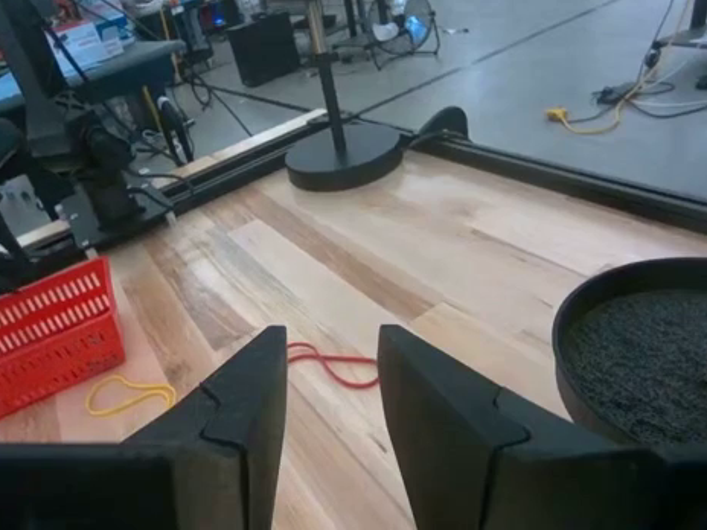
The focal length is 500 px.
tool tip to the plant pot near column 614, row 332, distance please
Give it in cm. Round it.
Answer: 18
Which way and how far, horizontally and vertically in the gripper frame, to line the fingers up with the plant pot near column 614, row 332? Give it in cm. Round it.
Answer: 14 to the right, then 5 down
